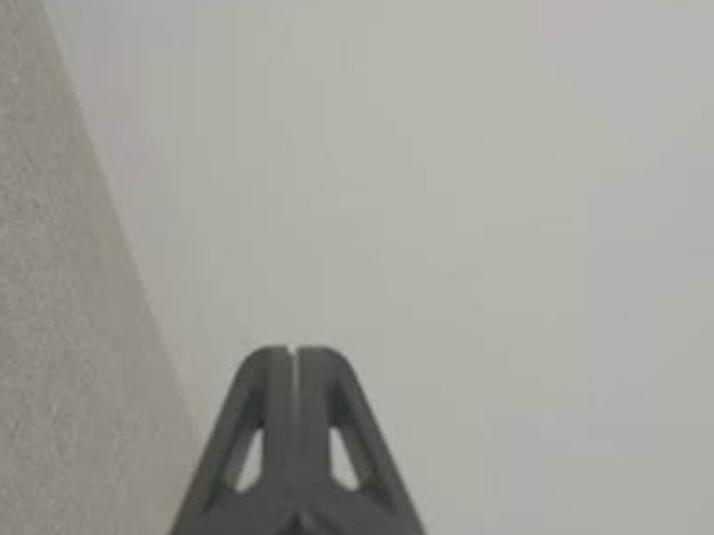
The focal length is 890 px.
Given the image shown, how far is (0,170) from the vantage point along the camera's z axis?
32.3 centimetres

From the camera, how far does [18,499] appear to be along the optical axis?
0.960 ft

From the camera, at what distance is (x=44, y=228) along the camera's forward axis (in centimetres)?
35.4

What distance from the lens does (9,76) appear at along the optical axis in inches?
13.73

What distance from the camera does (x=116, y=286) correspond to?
1.388 ft

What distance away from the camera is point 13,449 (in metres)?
0.296
